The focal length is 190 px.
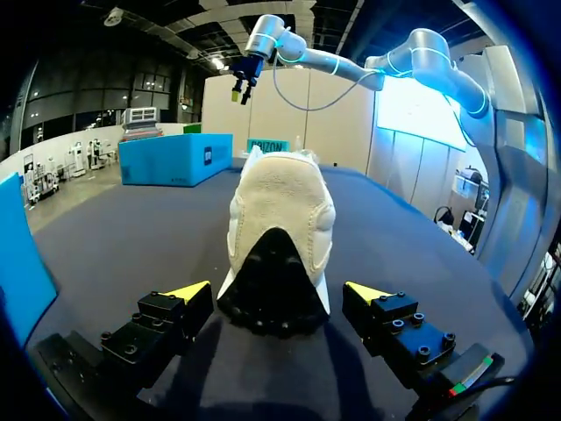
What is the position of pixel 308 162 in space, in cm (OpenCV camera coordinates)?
(1.7, -3.0, 10.2)

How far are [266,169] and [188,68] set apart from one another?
7.770m

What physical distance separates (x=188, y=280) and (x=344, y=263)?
0.174 m

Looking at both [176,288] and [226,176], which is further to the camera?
[226,176]

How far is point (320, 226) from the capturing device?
0.105m

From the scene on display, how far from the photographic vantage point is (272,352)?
0.343 feet

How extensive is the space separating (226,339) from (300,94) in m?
2.485

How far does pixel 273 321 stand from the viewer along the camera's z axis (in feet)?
0.375

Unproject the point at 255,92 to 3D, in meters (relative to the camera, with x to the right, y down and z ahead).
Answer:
(-0.323, -1.681, 2.137)

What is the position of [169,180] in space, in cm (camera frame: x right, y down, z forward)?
(-30.0, -9.5, 44.0)

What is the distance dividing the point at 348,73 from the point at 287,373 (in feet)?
2.919

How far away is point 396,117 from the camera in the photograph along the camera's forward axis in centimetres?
143.9

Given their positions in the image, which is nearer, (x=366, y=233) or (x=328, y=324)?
(x=328, y=324)

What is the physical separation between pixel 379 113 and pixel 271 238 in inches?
83.69

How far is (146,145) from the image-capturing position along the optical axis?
1.303ft

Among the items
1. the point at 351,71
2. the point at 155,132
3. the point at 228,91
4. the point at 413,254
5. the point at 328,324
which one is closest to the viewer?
the point at 328,324

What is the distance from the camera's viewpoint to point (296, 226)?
0.324 feet

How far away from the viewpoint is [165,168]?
0.426 metres

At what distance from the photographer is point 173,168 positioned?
426 millimetres

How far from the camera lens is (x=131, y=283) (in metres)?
0.136

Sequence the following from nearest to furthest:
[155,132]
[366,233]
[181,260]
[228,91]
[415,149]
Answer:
1. [181,260]
2. [366,233]
3. [415,149]
4. [228,91]
5. [155,132]

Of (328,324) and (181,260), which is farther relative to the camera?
(181,260)

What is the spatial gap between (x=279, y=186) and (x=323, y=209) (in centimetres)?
2.9
